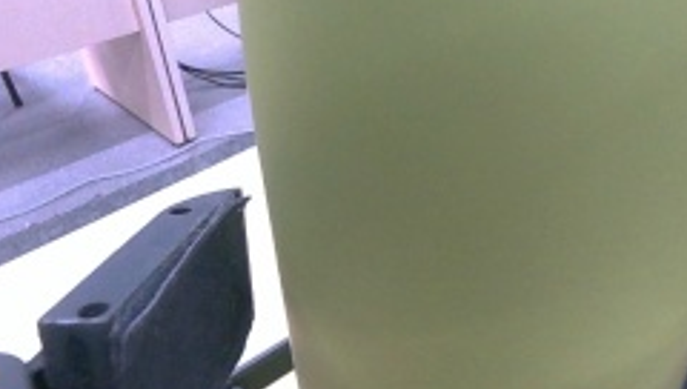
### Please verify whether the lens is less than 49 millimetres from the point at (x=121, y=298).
No

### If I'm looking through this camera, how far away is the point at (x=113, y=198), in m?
1.60 metres

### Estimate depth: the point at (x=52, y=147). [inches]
72 inches

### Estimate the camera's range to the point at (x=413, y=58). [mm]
60 millimetres

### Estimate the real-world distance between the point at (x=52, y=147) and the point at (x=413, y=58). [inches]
76 inches

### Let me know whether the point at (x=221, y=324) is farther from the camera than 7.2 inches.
No

